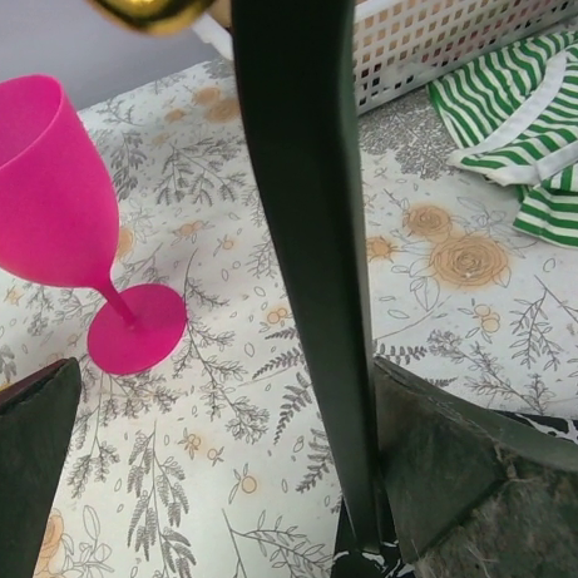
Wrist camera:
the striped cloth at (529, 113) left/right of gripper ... right
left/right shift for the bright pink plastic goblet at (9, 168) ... left 3.3 inches
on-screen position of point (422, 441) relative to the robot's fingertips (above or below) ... below
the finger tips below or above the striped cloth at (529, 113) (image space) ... below
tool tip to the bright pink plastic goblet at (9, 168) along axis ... 3.3 inches
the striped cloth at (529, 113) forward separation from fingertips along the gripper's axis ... 9.3 inches
